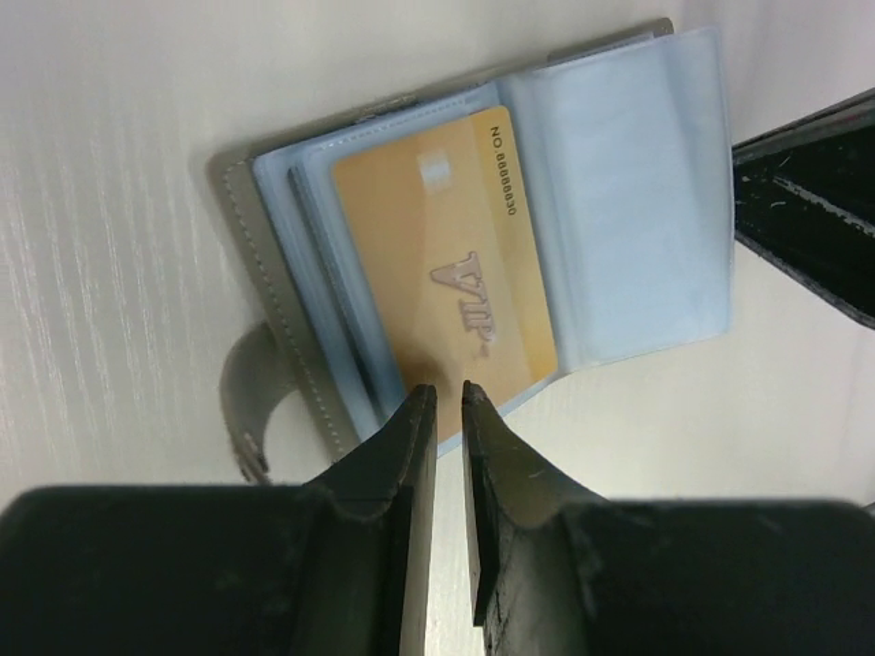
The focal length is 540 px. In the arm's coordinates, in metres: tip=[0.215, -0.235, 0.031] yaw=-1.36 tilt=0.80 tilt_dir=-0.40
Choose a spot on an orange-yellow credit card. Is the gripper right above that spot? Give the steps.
Orange-yellow credit card: pixel (435, 211)
Where the gripper would land: (437, 390)
Error right in the picture ~ -0.001 m
Error up in the picture ~ 0.050 m
Picture right, in the arm's axes = (cos(yaw), sin(yaw)) = (cos(-1.36), sin(-1.36)) = (0.209, -0.978)
Picture up, in the arm's axes = (-sin(yaw), cos(yaw)) = (0.978, 0.209)
Move = error right * picture right + error up * picture up = -0.001 * (0.209, -0.978) + 0.050 * (0.978, 0.209) = (0.049, 0.011) m
Goal = tip + move = (0.215, -0.235) + (0.049, 0.011) = (0.264, -0.224) m
Length of the move = sqrt(0.049**2 + 0.011**2) = 0.050 m
Lined up (within 0.02 m)? 0.050 >= 0.02, so no
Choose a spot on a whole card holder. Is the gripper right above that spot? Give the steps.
Whole card holder: pixel (618, 129)
Where the gripper would land: (437, 390)
Error right in the picture ~ 0.055 m
Error up in the picture ~ 0.073 m
Picture right, in the arm's axes = (cos(yaw), sin(yaw)) = (cos(-1.36), sin(-1.36)) = (0.209, -0.978)
Picture up, in the arm's axes = (-sin(yaw), cos(yaw)) = (0.978, 0.209)
Move = error right * picture right + error up * picture up = 0.055 * (0.209, -0.978) + 0.073 * (0.978, 0.209) = (0.083, -0.039) m
Goal = tip + move = (0.215, -0.235) + (0.083, -0.039) = (0.298, -0.274) m
Length of the move = sqrt(0.083**2 + (-0.039)**2) = 0.092 m
Lined up (within 0.02 m)? 0.092 >= 0.02, so no
